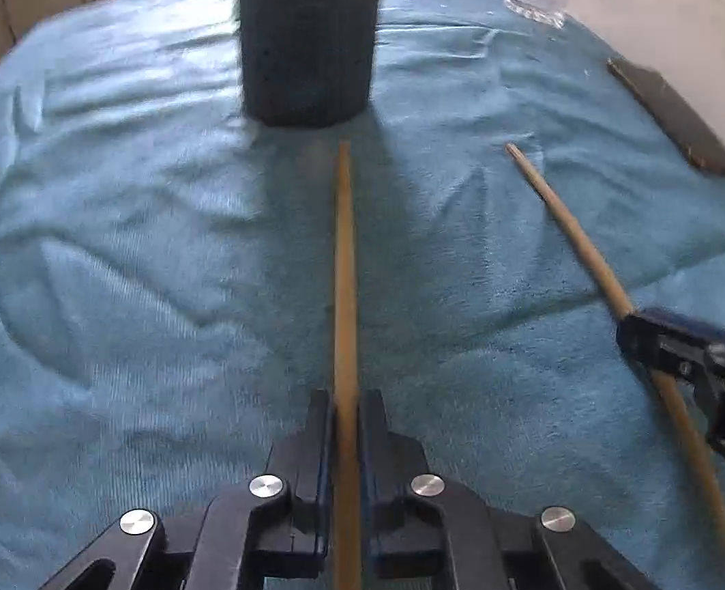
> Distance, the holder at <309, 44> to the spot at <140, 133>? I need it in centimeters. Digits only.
10.9
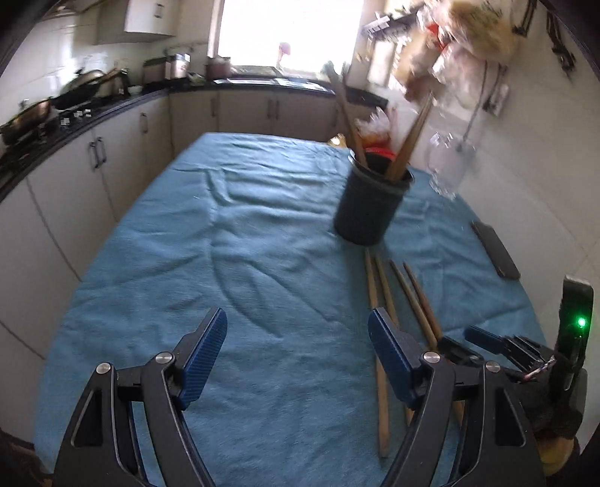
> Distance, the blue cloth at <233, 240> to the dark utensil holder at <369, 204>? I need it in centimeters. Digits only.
16.3
